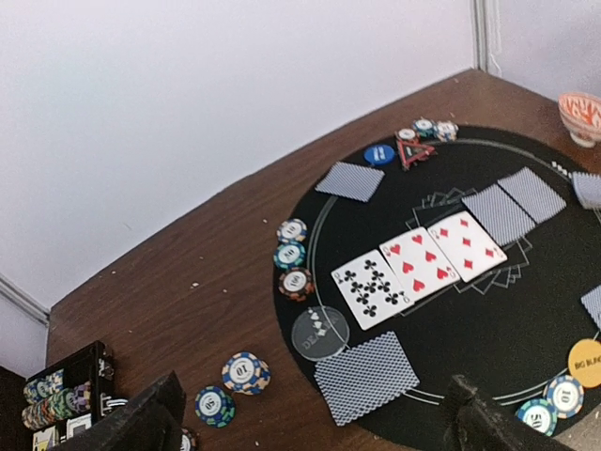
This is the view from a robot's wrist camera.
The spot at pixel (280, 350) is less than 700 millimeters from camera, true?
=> yes
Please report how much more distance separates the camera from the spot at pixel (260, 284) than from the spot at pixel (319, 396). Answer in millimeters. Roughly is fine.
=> Along the optical axis, the spot at pixel (260, 284) is offset behind the spot at pixel (319, 396) by 112 millimeters.
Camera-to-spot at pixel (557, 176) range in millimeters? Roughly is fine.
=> In camera coordinates, the spot at pixel (557, 176) has a depth of 352 millimeters.
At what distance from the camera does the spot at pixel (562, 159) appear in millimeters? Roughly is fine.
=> From where the picture was taken, the spot at pixel (562, 159) is about 368 millimeters away.
